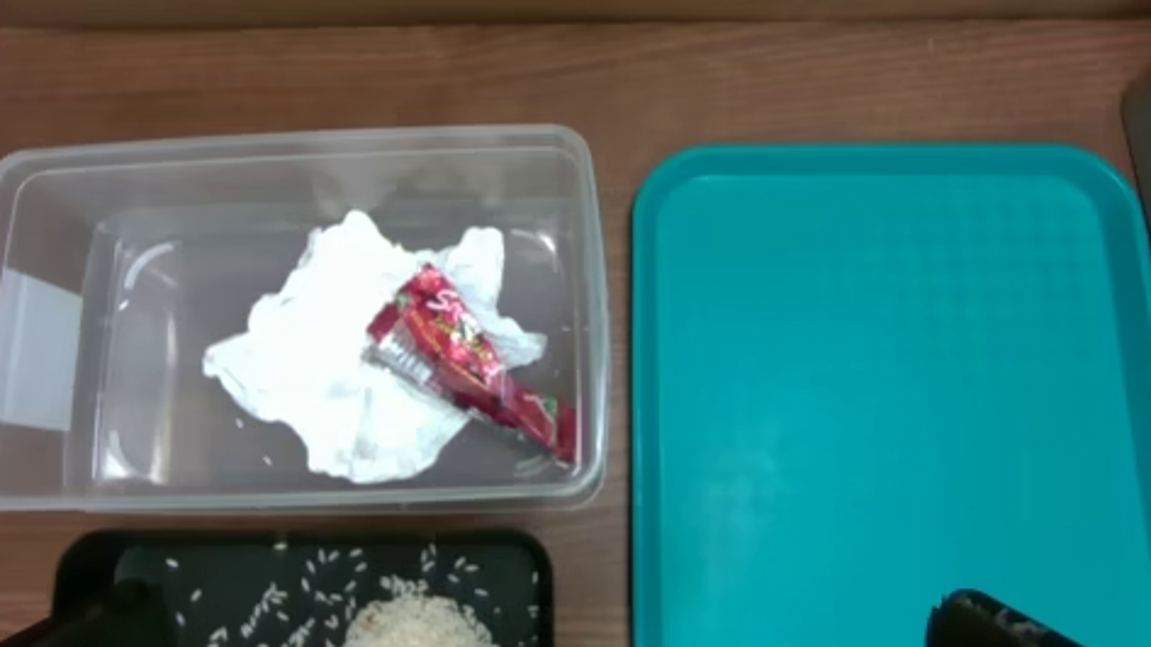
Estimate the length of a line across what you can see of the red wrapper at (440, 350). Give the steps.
Real span ≈ 10.8 cm
Edge pixels: (392, 302), (529, 439)
Span in pixels = √((529 - 392)² + (439 - 302)²) = 194 px
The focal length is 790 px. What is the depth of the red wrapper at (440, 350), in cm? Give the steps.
Depth = focal length × real span / span in pixels = 790 × 10.8 / 194 = 44.0 cm
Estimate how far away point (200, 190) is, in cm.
44.9
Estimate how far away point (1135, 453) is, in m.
0.450
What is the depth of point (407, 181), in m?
0.443
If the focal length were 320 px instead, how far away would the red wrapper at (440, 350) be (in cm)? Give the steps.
Depth = focal length × real span / span in pixels = 320 × 10.8 / 194 = 17.8 cm
